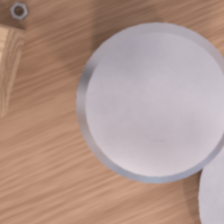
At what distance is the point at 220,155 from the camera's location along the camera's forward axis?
1.004 ft

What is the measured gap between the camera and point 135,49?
0.192m

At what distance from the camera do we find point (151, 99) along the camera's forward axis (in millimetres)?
195

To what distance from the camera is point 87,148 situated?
323mm

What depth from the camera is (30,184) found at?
32.6 cm

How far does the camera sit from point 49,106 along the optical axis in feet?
1.045

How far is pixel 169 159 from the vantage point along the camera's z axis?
0.651 feet
